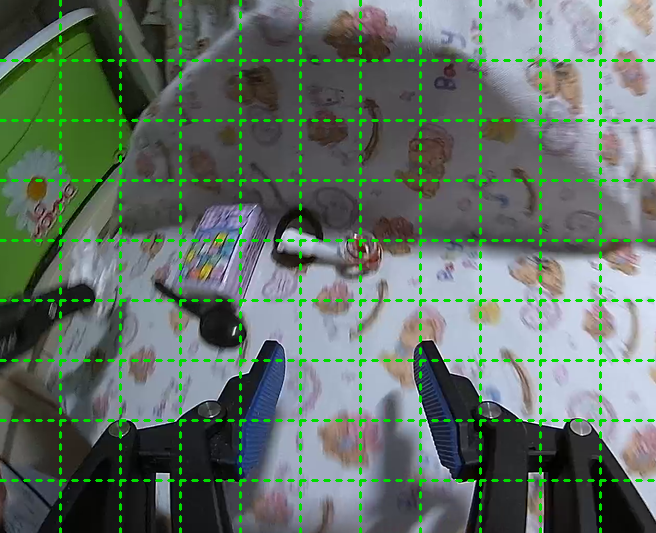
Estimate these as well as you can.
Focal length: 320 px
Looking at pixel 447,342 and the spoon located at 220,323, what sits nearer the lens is pixel 447,342.
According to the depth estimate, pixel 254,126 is 0.18 metres from the camera.
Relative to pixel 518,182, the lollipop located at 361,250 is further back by 0.05 metres.
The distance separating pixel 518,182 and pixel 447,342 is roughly 0.10 metres.
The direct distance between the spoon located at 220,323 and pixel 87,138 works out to 0.40 metres.
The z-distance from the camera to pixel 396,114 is 0.14 metres.
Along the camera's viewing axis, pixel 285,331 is 0.19 metres out.
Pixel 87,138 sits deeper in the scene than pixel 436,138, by 0.20 metres.
